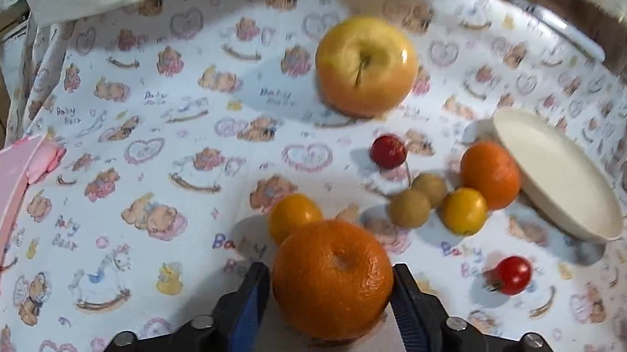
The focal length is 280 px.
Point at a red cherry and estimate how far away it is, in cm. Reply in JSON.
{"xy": [387, 151], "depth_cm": 19.1}
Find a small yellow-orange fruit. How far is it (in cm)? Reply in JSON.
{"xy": [294, 214], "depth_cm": 13.4}
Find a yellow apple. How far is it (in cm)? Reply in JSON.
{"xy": [367, 66], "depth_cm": 20.0}
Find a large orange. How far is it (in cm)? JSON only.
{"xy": [332, 280], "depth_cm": 9.3}
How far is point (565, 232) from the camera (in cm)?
17.8
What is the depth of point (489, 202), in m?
0.17
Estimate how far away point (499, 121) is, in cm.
24.6
